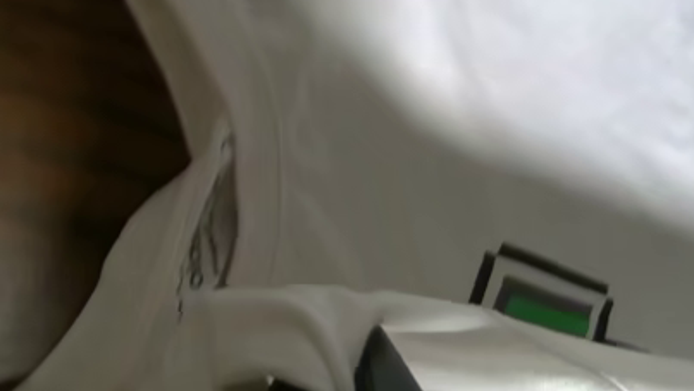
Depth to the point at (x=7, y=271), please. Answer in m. 0.157m
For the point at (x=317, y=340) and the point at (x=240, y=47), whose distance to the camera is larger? the point at (x=240, y=47)
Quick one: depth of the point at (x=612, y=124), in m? 0.261m
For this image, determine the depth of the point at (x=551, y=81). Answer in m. 0.242m
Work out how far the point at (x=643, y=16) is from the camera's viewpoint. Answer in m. 0.258m
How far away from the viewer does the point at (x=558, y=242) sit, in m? 0.254m
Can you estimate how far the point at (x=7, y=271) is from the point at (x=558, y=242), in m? 0.214m
